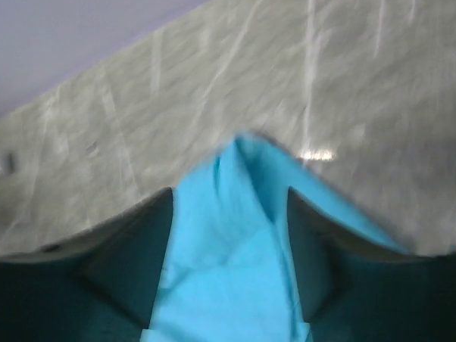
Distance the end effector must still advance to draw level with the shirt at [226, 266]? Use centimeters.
1.1 centimeters
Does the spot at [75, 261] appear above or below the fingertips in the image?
below
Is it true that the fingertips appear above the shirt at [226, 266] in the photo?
yes
